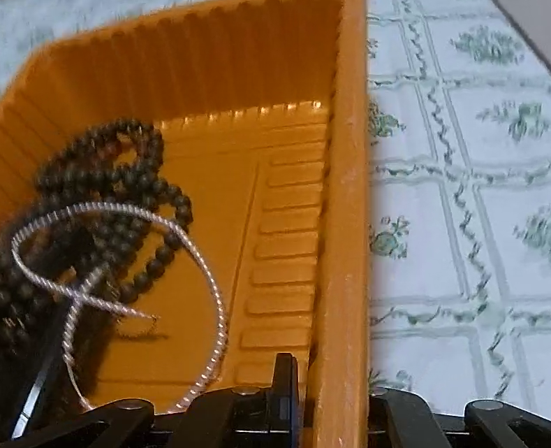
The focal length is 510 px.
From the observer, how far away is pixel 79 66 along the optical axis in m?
0.291

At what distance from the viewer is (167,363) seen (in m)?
0.191

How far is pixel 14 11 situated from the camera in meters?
0.508

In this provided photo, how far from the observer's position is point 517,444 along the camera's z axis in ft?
0.224

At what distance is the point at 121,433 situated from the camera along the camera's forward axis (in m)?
0.078

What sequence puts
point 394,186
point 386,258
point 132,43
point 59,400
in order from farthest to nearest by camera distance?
1. point 132,43
2. point 394,186
3. point 386,258
4. point 59,400

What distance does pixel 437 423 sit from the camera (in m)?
0.091

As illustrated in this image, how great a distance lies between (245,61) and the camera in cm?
27.9

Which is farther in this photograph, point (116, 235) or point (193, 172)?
point (193, 172)

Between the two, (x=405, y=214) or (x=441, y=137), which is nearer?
(x=405, y=214)

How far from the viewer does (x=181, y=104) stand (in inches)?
11.79

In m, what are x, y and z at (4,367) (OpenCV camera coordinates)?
(-0.103, 0.053, 0.173)

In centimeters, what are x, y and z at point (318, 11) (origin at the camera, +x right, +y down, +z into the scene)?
(2.1, -11.0, 25.5)

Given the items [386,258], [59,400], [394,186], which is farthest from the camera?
[394,186]

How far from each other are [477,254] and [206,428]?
174 mm

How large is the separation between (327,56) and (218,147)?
0.077m

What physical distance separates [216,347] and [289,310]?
0.033 metres

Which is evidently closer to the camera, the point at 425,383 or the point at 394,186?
the point at 425,383

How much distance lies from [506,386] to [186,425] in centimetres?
14.2

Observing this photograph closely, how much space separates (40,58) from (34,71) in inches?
0.40

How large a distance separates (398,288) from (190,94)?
0.166 meters

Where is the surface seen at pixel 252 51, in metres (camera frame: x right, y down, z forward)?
(-0.013, -0.094, 0.275)

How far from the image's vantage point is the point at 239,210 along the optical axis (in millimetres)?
247
